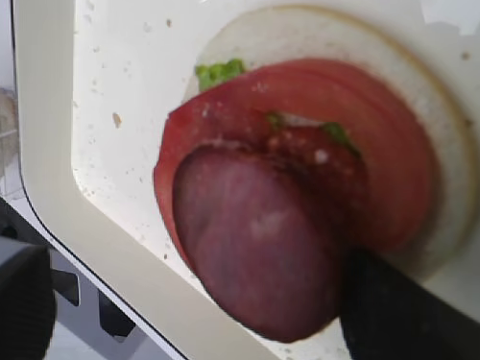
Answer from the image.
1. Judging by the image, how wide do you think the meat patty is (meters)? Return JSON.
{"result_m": 0.056}
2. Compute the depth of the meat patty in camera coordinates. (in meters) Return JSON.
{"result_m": 0.117}
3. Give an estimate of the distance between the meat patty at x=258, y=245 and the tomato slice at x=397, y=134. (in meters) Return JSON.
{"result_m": 0.042}
